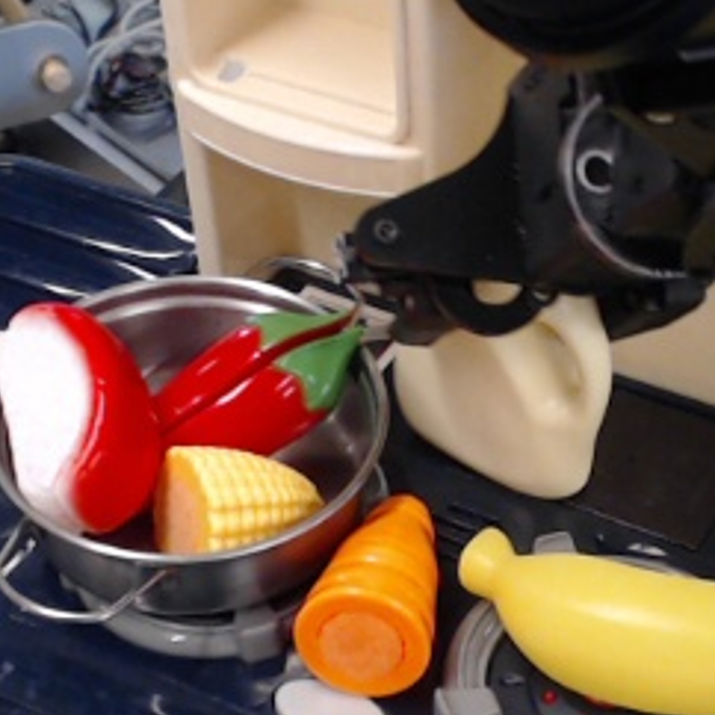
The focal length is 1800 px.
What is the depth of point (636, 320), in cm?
42.8
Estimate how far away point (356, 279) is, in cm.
39.8
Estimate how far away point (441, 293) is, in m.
0.400
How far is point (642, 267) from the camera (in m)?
0.352
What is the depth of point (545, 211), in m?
0.376
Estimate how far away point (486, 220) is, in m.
0.390
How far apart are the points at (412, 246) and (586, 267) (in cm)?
3.8
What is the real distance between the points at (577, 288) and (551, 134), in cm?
3.8
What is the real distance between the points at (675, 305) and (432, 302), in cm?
5.9
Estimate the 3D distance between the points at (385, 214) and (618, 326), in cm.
7.9
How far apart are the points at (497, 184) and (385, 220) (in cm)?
2.7
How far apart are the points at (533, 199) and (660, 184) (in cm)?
6.1
